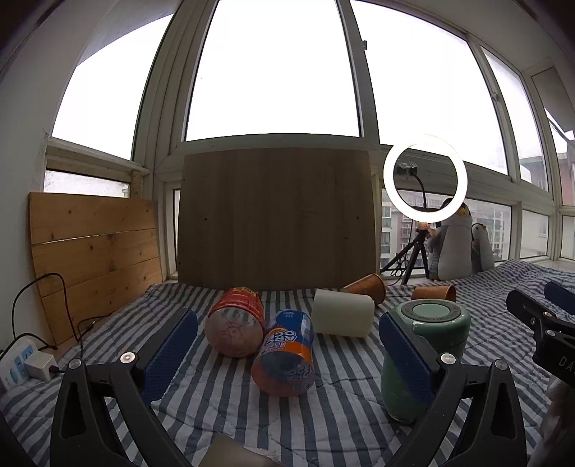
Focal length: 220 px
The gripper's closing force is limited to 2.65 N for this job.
Question: Report the depth value at the green cup at (446, 329). (Unit: inches)
Answer: 4.8 in

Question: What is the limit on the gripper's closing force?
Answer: 2.65 N

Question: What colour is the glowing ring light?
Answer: The ring light is white.

Question: what's the real distance the green cup at (446, 329) to the spot at (341, 313)
(Unit: inches)
Answer: 8.1 in

Question: For this image, determine the depth of the wooden board at (273, 212). (Unit: inches)
Answer: 22.5 in

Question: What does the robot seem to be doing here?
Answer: Handling cup-like objects

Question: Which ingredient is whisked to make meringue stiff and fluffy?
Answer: Egg whites

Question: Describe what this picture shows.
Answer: Several rounded, cup-like objects sit on a striped cloth in front of large windows, with black gripper fingers with blue pads around the edges.

